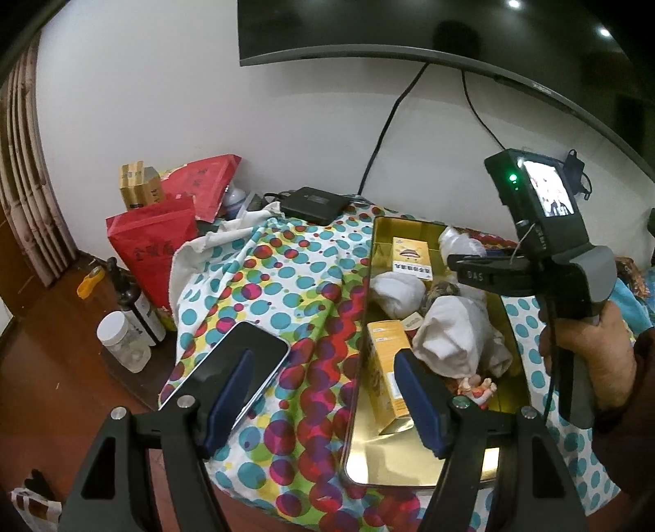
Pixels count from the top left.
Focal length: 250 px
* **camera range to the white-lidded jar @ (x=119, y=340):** 32 centimeters
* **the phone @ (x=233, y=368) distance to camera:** 9 centimeters
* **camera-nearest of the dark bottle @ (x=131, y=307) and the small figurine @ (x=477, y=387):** The small figurine
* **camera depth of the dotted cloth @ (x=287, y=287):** 33 centimeters
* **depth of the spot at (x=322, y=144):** 45 centimeters
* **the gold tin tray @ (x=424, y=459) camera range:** 16 centimeters
